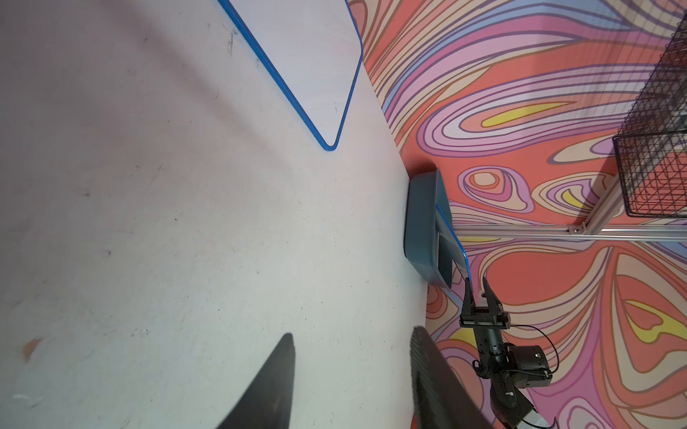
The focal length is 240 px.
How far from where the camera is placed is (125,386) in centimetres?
12.4

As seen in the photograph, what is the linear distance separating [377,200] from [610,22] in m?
0.398

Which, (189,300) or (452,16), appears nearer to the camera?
(189,300)

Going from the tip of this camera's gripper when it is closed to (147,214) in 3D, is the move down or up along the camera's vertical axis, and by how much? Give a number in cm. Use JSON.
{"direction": "up", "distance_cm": 4.9}

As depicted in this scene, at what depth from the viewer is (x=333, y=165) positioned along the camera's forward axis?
1.004 ft

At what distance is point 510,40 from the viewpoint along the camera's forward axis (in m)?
0.374

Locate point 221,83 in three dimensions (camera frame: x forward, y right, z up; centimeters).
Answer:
(17.5, -9.0, 8.7)

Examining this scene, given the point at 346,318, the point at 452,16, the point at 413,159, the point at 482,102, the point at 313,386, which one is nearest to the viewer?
the point at 313,386

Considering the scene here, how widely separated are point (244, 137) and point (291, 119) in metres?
0.064

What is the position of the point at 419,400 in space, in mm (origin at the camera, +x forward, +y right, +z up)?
(82, 25, -60)

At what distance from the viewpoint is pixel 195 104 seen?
0.520ft

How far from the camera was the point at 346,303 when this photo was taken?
1.069 ft

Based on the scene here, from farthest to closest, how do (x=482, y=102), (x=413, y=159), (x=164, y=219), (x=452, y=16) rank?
(x=413, y=159) → (x=482, y=102) → (x=452, y=16) → (x=164, y=219)

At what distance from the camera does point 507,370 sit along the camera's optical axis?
1.700ft

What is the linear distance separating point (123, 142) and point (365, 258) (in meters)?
0.316

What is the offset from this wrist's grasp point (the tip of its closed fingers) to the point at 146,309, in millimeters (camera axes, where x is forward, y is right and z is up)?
(37, -110, 0)

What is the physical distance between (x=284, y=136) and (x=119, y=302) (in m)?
0.165

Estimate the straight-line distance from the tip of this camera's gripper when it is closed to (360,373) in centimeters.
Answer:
31.3

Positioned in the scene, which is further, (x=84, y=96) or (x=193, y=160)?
(x=193, y=160)

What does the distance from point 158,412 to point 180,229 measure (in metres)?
0.097

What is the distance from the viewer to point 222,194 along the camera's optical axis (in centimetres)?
17.4

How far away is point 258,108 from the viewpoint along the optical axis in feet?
0.670

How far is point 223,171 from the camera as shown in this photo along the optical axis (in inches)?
6.88

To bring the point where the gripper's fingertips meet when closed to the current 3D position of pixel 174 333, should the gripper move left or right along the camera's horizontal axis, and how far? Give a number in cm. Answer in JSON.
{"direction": "left", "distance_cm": 10.3}

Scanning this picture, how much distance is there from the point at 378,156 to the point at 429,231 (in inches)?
8.24

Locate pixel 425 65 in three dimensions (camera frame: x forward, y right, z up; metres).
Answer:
(0.428, 0.144, 0.244)

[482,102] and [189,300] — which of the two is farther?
[482,102]
